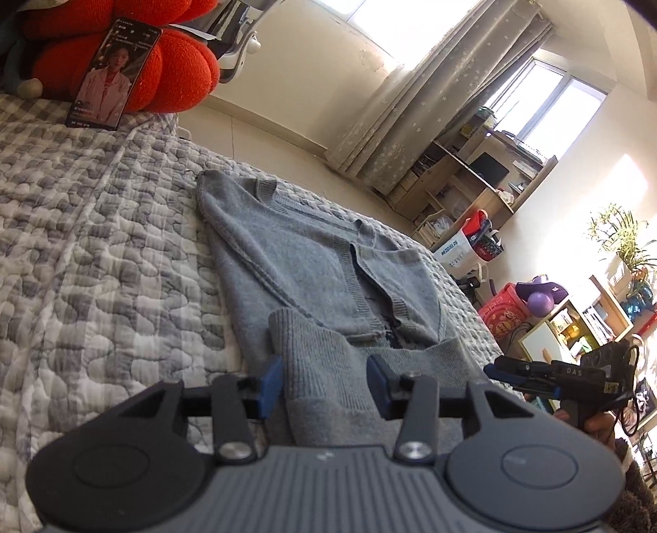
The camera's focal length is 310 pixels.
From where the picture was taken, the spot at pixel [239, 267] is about 23.2 centimetres away.
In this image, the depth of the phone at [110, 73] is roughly 23.2 centimetres.
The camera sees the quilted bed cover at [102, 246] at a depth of 16.9 centimetres.
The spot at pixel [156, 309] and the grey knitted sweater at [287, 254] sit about 14.4 centimetres from each other.
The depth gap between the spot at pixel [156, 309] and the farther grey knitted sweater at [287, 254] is 11.8 centimetres.
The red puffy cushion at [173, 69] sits 31.1 centimetres from the camera.
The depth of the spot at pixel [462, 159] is 238.9 centimetres.
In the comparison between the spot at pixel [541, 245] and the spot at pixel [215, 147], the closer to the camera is the spot at pixel [215, 147].
